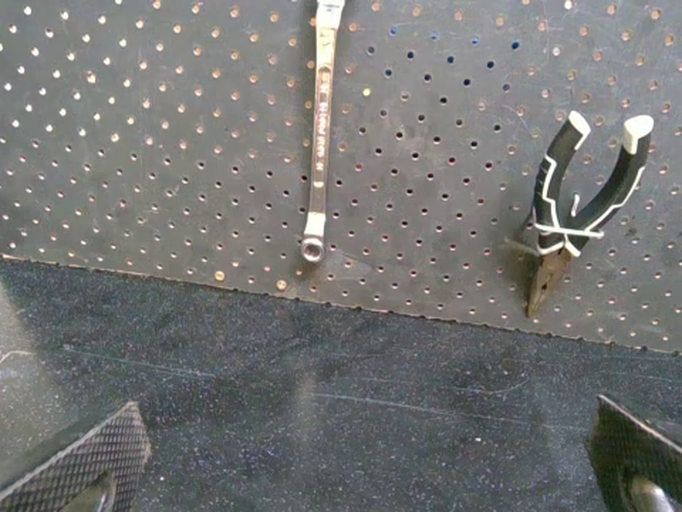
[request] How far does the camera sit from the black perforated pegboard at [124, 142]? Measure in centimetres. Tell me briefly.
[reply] From the lens, the black perforated pegboard at [124, 142] is about 34.7 centimetres away.
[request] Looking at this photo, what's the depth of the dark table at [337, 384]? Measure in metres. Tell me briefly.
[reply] From where the picture was taken, the dark table at [337, 384] is about 0.306 metres away.
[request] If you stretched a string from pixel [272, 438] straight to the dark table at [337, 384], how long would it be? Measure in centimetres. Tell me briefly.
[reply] The distance from pixel [272, 438] to the dark table at [337, 384] is 5.8 centimetres.
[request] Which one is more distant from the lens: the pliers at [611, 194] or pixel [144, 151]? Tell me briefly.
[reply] Of the pair the pliers at [611, 194] and pixel [144, 151], the one farther out is pixel [144, 151].
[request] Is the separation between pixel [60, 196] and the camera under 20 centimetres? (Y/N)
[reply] N
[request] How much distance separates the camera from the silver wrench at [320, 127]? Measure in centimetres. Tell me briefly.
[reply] Seen from the camera, the silver wrench at [320, 127] lies at a depth of 31.5 centimetres.
